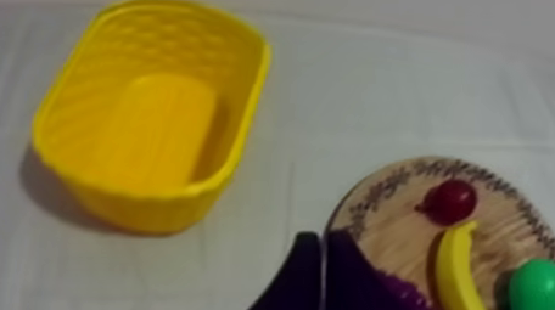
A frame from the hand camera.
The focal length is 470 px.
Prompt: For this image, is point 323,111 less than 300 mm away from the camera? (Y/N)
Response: N

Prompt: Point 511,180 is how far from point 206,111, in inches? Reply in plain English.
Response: Point 511,180 lies at a distance from point 206,111 of about 16.2 in.

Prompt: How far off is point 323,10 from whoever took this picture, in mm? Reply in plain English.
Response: In this image, the depth of point 323,10 is roughly 663 mm.

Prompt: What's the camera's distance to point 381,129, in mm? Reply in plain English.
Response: The estimated depth of point 381,129 from the camera is 591 mm.

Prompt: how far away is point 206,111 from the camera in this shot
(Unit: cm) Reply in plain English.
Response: The estimated depth of point 206,111 from the camera is 54.8 cm.

